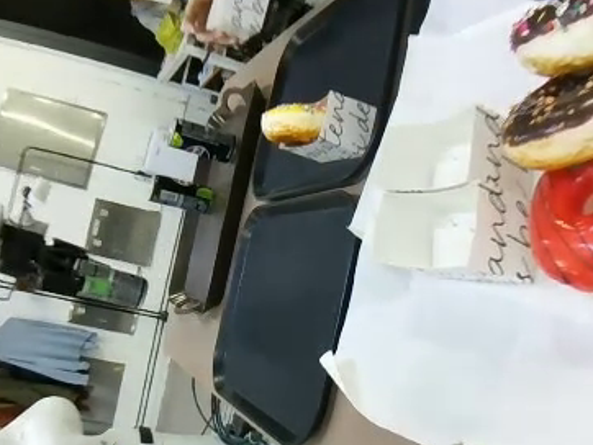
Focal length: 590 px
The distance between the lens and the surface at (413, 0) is 0.6 metres.
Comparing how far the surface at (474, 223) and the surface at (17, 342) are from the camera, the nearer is the surface at (474, 223).
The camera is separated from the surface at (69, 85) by 3.6 metres.
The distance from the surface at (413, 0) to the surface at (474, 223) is 0.3 metres.
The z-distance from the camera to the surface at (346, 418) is 0.5 metres.
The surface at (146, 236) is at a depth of 3.6 metres.
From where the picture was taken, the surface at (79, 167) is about 3.7 metres away.
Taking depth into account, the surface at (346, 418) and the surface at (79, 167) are 3.5 metres apart.
